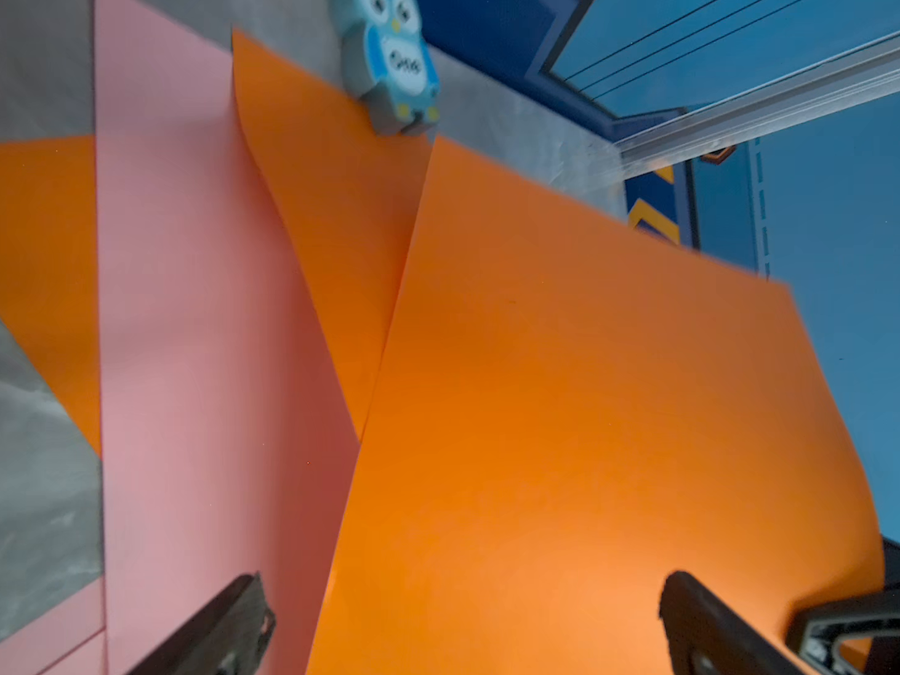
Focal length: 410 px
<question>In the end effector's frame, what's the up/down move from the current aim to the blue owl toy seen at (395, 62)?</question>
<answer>Up by 0.121 metres.</answer>
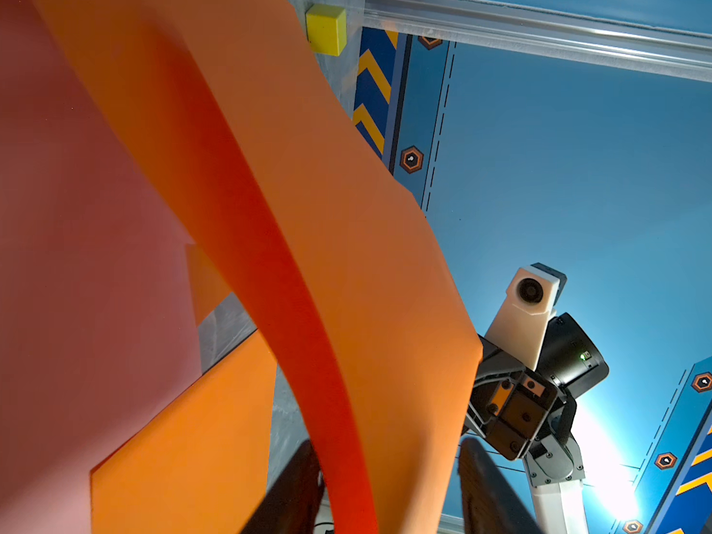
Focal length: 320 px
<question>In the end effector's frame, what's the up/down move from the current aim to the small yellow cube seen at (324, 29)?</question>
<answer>Up by 0.141 metres.</answer>
